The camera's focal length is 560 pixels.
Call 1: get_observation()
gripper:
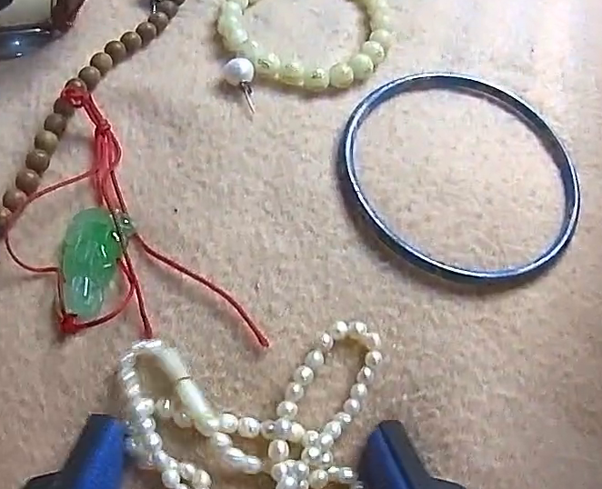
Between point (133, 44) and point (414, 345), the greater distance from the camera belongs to point (133, 44).
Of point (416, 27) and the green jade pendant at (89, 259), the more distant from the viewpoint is point (416, 27).
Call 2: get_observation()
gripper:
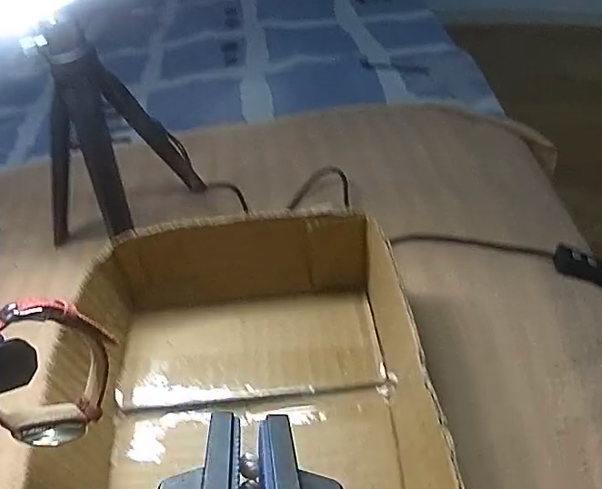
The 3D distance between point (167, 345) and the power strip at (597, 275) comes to 30.0 centimeters.
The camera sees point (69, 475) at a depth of 23.9 centimeters.
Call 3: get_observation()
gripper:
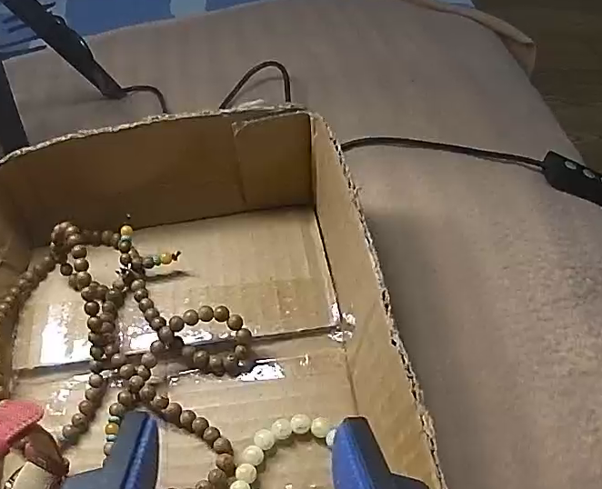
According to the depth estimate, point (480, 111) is 34.6 centimeters from the camera.
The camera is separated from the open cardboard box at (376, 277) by 18.7 centimeters.
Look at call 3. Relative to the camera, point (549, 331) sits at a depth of 24.1 centimeters.
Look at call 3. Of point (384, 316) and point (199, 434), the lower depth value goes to point (384, 316).
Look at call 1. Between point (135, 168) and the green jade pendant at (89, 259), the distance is 2.9 centimeters.
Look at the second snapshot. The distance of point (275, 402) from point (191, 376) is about 5.4 centimeters.
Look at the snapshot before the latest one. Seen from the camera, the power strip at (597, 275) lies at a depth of 36.0 centimeters.
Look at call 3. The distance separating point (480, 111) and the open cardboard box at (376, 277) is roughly 20.9 centimeters.
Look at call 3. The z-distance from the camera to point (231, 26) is 42.2 centimeters.
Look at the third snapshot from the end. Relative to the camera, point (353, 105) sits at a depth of 16.0 centimeters.
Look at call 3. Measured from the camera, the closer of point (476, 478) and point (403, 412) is point (403, 412).
